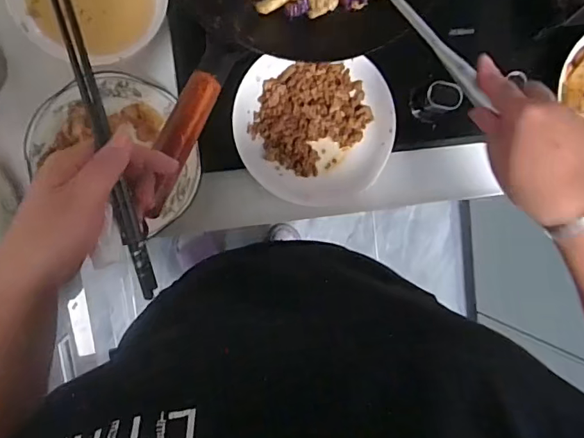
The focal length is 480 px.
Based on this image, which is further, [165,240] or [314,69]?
[165,240]

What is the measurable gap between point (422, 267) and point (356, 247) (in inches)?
10.31

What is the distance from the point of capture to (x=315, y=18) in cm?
55.7

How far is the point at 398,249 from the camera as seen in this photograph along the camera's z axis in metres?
1.590

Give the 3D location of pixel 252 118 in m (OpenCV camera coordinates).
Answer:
(-0.050, -0.127, 0.611)

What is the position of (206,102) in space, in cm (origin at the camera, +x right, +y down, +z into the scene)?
(-8.0, -10.9, 44.7)

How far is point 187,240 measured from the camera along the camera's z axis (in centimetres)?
142.0

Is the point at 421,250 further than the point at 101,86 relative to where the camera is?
Yes

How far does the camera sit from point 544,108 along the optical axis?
0.371 m

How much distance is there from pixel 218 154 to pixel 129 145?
0.846ft

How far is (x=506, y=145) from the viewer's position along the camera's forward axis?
0.390 metres

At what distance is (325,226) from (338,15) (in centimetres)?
98.4

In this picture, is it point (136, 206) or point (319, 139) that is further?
point (319, 139)

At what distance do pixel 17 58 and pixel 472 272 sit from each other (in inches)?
52.79

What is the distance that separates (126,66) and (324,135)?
0.256 meters

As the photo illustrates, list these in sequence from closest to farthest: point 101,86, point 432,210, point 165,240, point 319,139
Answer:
point 101,86 → point 319,139 → point 165,240 → point 432,210

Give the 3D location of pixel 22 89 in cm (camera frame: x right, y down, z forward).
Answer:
(-33.3, -15.9, 58.3)

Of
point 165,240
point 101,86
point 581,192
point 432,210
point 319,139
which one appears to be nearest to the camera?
point 581,192

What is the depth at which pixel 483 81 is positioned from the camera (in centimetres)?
42.5

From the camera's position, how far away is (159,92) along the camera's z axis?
59.6cm

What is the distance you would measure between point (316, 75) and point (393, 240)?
105.5 cm

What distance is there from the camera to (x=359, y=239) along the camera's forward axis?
58.83 inches

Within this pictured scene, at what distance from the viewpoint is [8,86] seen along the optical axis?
0.575 metres
